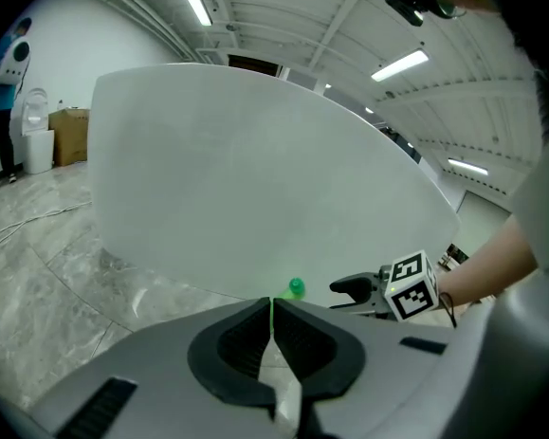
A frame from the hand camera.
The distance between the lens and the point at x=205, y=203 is 11.4 inches.
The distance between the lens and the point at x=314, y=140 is 9.7 inches.
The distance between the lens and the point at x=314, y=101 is 8.5 inches.
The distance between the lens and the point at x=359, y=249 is 14.2 inches.
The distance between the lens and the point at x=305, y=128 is 9.3 inches.
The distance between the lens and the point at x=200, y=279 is 15.3 inches.
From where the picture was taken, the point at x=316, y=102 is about 8.5 inches away.
